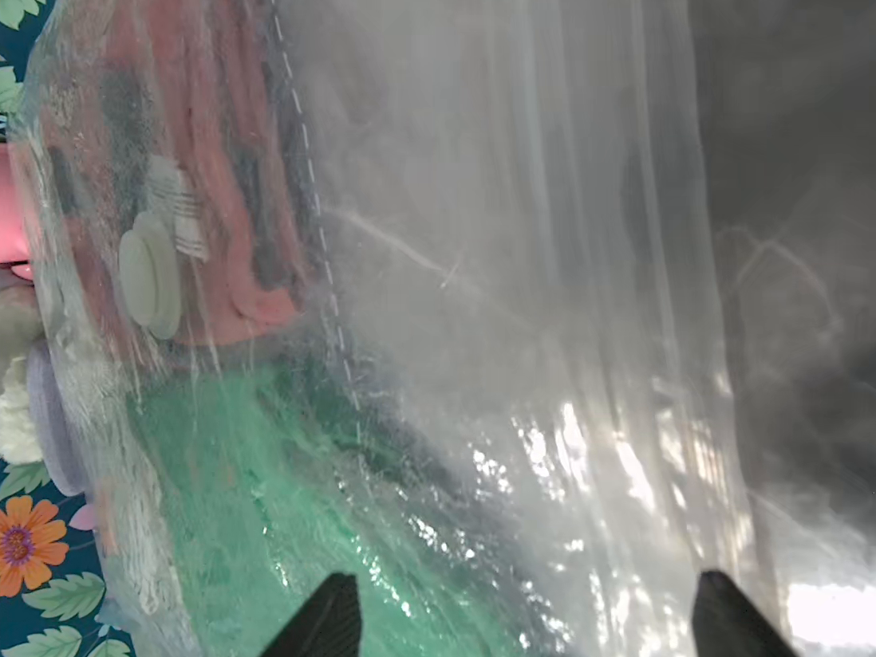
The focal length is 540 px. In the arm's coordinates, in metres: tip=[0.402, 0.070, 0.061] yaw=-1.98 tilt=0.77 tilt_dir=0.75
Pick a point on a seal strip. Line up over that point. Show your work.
Seal strip: at (655, 247)
Spot straight below the gripper: (643, 491)
Error right in the image ≈ 0.001 m
Error up in the image ≈ 0.056 m
Image right, in the arm's axes = (cos(yaw), sin(yaw)) = (cos(-1.98), sin(-1.98)) = (-0.398, -0.917)
Image up, in the arm's axes = (-sin(yaw), cos(yaw)) = (0.917, -0.398)
Move = error right × image right + error up × image up = 0.001 × (-0.398, -0.917) + 0.056 × (0.917, -0.398) = (0.051, -0.023) m
New position = tip + move = (0.402, 0.070) + (0.051, -0.023) = (0.453, 0.047) m
Length of the move = √(0.051² + (-0.023)²) = 0.056 m
Lined up to begin with (within 0.02 m)? 0.056 ≥ 0.02, so no
